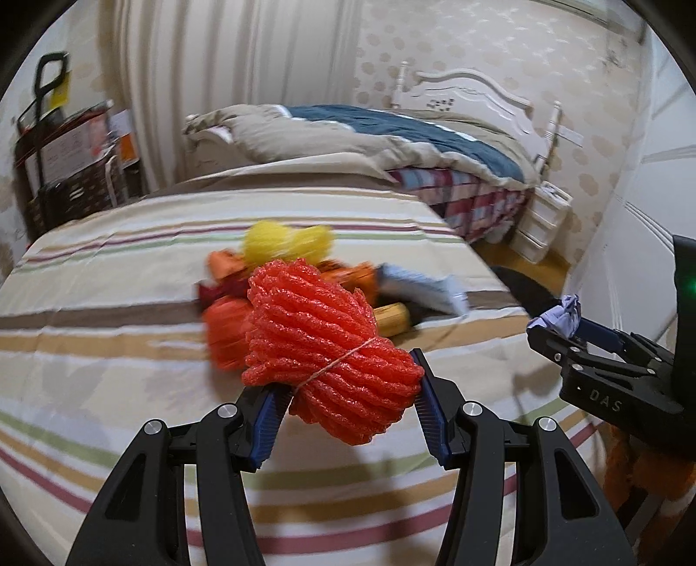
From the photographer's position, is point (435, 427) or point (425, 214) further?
point (425, 214)

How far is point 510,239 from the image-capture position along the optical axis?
173.7cm

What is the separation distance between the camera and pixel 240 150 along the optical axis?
637 millimetres

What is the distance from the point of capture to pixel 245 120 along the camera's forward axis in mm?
712

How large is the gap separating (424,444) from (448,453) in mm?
97

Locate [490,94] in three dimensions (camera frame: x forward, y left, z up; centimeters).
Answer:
(151.0, -115.7, 162.5)

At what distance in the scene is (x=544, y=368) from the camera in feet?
0.632

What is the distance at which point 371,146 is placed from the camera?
1.704 ft

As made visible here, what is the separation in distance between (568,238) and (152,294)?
8.011 feet

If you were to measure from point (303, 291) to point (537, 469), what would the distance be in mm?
101

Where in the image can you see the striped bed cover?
(108,331)

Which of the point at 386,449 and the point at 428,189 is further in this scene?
the point at 428,189

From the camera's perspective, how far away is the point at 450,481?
12.4 centimetres

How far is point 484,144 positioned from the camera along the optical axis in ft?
4.392

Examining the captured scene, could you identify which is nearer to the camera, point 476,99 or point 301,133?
point 301,133

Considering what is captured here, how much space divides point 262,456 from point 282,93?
237.5cm

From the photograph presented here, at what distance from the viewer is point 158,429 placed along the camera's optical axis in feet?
0.192

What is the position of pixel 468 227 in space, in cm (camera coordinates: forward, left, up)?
(105.2, -51.5, 27.8)
